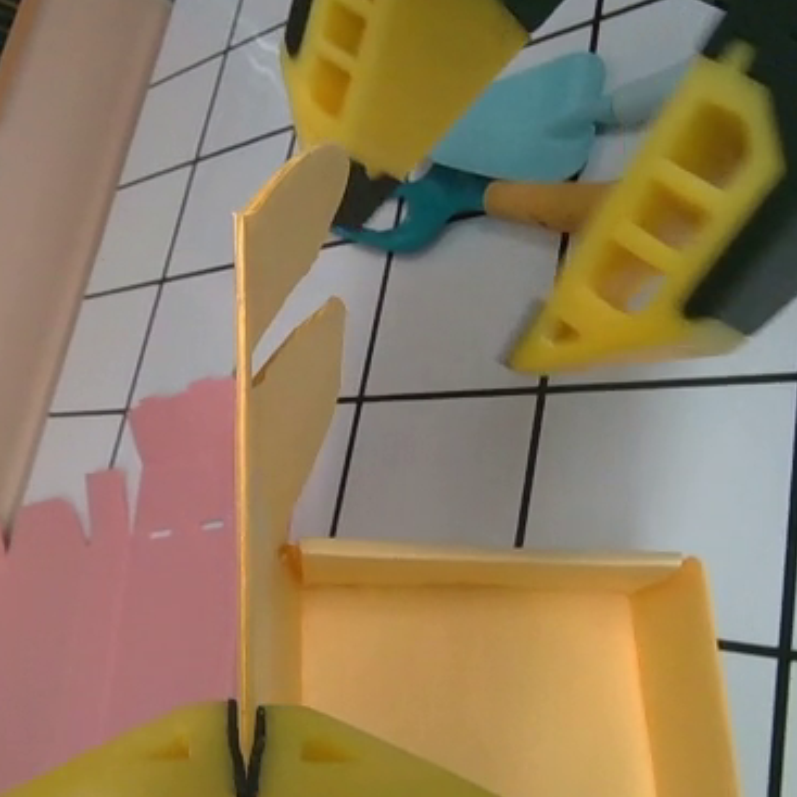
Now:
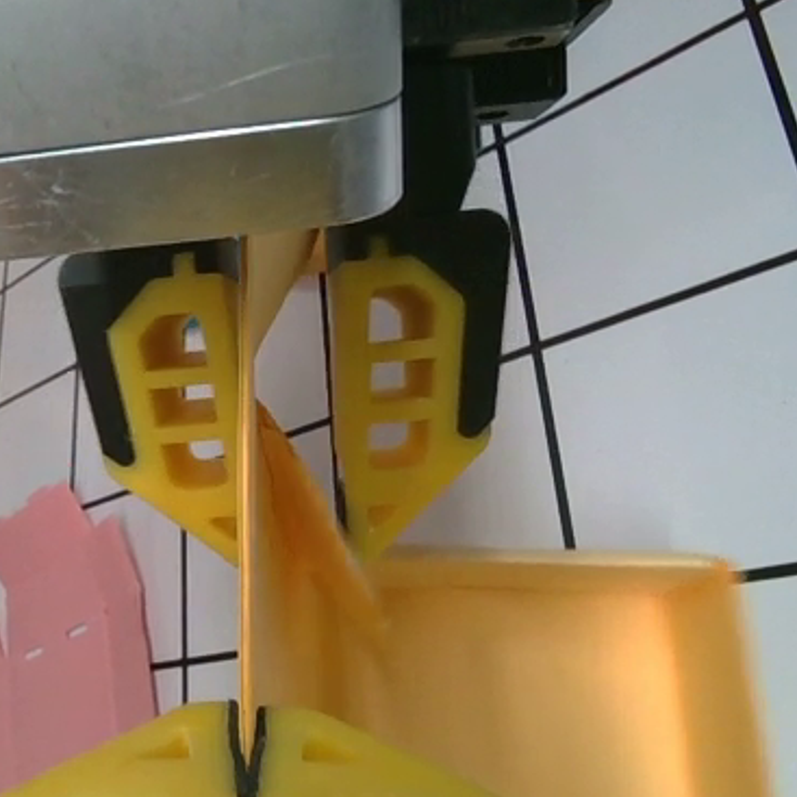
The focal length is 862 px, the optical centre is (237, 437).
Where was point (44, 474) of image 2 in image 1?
[210, 364]
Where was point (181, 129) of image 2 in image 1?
moved
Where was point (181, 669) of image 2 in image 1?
hidden
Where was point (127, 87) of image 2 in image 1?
moved
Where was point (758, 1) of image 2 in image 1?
out of view
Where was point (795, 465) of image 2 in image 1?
out of view
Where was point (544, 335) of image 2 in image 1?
out of view
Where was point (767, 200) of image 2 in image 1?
out of view
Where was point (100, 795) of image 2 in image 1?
on the gripper
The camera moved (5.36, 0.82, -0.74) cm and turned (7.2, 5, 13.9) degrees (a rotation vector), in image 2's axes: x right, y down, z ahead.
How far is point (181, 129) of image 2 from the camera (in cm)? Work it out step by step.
Match in image 1: it moved, so can't triangulate
Depth ≈ 7.6 cm
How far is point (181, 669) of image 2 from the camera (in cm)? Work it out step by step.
Match in image 1: hidden, so can't triangulate
Depth ≈ 42.6 cm
